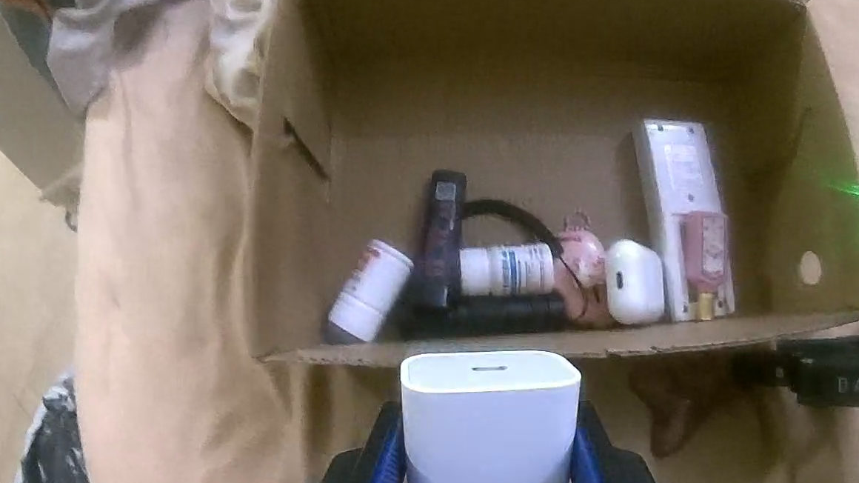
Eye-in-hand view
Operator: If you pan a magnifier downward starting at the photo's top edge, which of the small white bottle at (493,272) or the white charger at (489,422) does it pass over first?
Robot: the small white bottle
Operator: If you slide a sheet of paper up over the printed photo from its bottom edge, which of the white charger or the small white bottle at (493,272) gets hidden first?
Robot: the white charger
